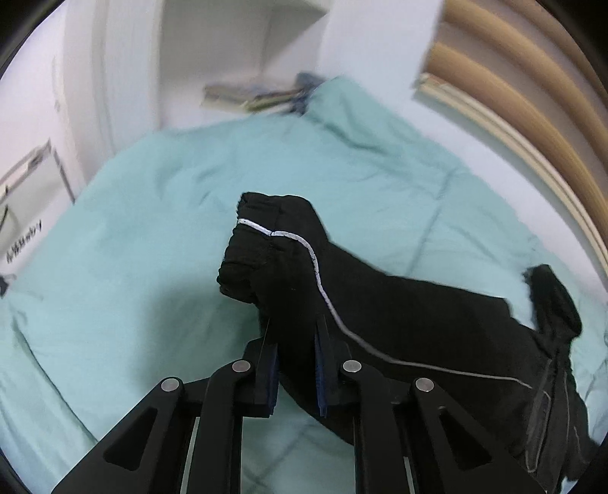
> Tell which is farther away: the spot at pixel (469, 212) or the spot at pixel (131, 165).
the spot at pixel (469, 212)
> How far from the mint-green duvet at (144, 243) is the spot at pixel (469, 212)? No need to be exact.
60 cm
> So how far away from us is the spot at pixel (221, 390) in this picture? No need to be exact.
6 cm
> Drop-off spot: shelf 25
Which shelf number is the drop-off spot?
Shelf 25
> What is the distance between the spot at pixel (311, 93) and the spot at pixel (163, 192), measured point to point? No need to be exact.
47 cm
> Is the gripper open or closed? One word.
Open
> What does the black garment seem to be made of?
It seems to be made of soft fabric.
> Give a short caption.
Gripper over a dark garment on a bed
